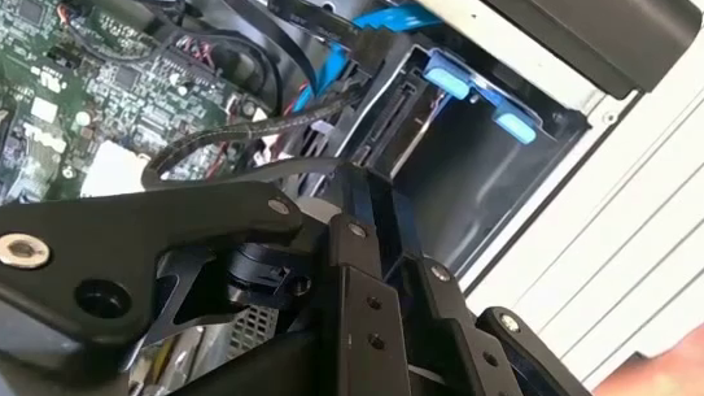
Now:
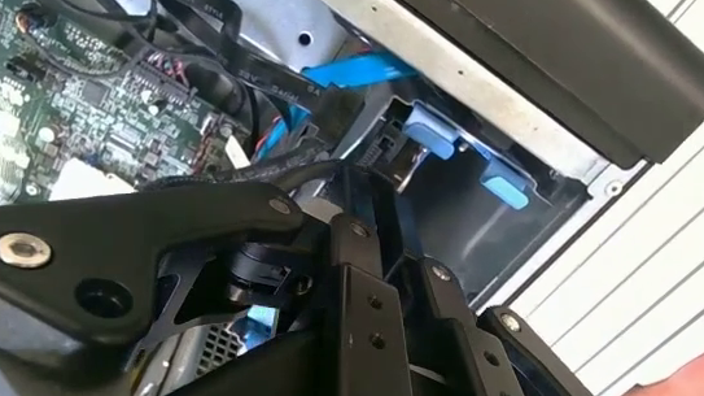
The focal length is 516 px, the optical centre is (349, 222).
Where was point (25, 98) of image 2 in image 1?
[62, 85]
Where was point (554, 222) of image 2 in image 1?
[558, 155]
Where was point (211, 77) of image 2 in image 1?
[235, 58]
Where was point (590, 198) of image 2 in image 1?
[590, 127]
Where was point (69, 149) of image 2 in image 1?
[102, 133]
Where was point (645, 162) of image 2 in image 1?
[636, 92]
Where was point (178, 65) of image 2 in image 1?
[204, 48]
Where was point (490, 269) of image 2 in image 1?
[504, 206]
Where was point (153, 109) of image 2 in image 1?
[182, 90]
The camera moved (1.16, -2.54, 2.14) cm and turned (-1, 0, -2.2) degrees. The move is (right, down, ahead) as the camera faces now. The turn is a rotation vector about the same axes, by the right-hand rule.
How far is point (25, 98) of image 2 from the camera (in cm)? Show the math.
In image 1: (62, 85)
Lens distortion: small
Corrected for the turn = (62, 85) rotated by (1, 0, 2.2) degrees = (66, 64)
Parallax in x = 66 - 25 = 41 px
Pixels from centre = 66 - 349 = -283 px
Depth = (focal length * move right - pixels from centre * move ahead) / parallax = (516 * 1.16 - (-283) * 2.14) / 41 = (598.56 - (-605.62)) / 41 = 1204.18 / 41 = 29.4 cm
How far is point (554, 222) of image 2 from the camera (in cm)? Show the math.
In image 1: (558, 155)
Lens distortion: small
Corrected for the turn = (558, 155) rotated by (1, 0, 2.2) degrees = (561, 154)
Parallax in y = 154 - 222 = -68 px
Pixels from centre = 154 - 222 = -68 px
Depth = (focal length * move down - pixels from centre * move ahead) / parallax = (516 * (-2.54) - (-68) * 2.14) / (-68) = (-1310.64 - (-145.52)) / (-68) = -1165.12 / (-68) = 17.1 cm
